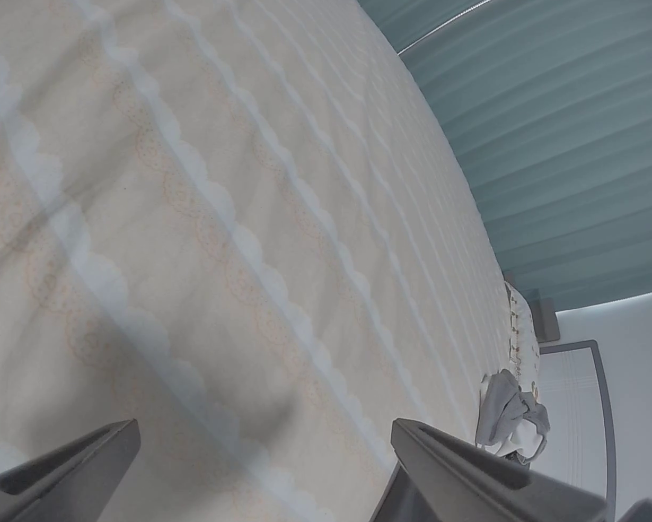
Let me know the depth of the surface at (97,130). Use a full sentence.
Along the camera's viewing axis, the surface at (97,130) is 9.8 centimeters out.
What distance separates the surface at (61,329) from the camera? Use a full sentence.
The camera is separated from the surface at (61,329) by 6.9 centimeters.
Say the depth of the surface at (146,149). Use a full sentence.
From the look of it, the surface at (146,149) is 11.7 centimeters from the camera.
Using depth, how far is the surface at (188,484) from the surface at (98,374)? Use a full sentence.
The straight-line distance between the surface at (188,484) and the surface at (98,374) is 6.4 centimeters.
